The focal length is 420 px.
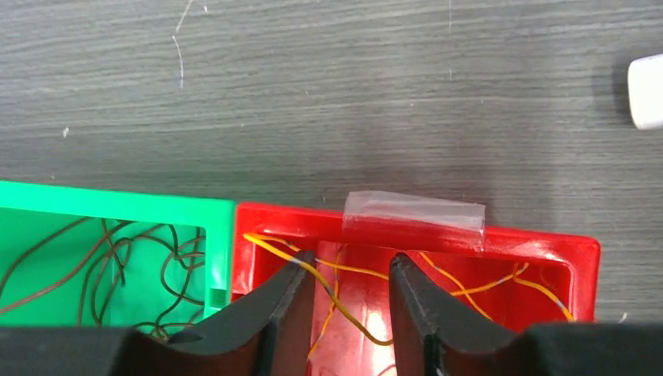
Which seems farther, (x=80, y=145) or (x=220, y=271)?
(x=80, y=145)

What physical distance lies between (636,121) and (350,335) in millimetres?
164

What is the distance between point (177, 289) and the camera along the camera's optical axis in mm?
237

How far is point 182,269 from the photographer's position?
0.773 ft

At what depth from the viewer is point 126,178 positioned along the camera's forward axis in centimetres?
24.8

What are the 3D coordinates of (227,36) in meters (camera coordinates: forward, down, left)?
(0.233, -0.081, 0.055)

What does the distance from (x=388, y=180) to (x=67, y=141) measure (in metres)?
0.192

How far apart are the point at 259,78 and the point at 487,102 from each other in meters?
0.118

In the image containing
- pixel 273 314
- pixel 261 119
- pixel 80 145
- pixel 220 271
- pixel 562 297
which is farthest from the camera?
pixel 80 145

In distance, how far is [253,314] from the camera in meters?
0.087

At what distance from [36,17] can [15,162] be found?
0.284 feet

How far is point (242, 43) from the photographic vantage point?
0.231 m

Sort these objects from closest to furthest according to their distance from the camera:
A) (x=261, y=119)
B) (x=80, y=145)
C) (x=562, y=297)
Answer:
(x=562, y=297) < (x=261, y=119) < (x=80, y=145)

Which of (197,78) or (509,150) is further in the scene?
(197,78)

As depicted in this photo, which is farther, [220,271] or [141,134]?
[141,134]

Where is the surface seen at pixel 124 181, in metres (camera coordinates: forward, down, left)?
(0.249, -0.003, 0.119)

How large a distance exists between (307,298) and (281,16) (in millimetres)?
162

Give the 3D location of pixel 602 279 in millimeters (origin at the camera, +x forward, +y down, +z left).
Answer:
(190, 44, -130)

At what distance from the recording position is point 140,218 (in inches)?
6.17

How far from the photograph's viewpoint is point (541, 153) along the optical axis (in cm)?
19.6

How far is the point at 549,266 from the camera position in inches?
5.27

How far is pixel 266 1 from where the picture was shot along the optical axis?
0.228 meters

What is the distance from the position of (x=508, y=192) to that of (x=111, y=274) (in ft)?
0.725
